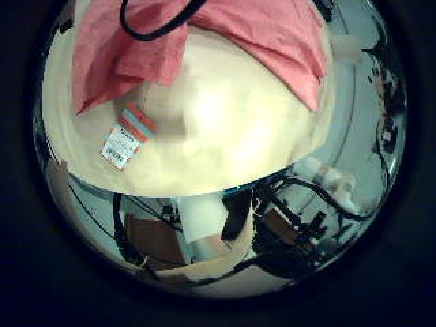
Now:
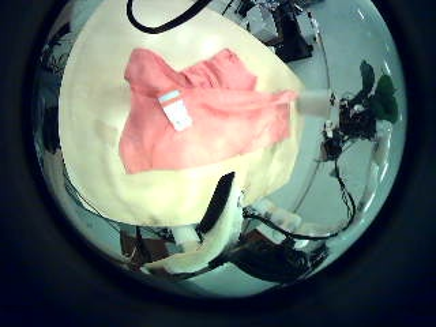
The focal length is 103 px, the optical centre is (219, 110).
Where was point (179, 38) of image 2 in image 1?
out of view
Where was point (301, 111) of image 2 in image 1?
[335, 56]
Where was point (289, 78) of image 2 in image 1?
[318, 14]
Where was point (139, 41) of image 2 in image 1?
out of view
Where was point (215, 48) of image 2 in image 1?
out of view
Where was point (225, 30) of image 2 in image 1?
out of view
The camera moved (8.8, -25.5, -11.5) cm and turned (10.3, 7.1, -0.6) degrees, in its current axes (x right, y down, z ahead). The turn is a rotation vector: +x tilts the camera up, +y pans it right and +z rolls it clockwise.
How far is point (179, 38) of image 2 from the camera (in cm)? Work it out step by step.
Same point in image 1: out of view, so can't triangulate
Depth by eye ~ 21.8 cm
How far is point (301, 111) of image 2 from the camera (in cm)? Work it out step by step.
Same point in image 1: (335, 56)
Lens distortion: too large to triangulate
Depth by eye ~ 55.4 cm
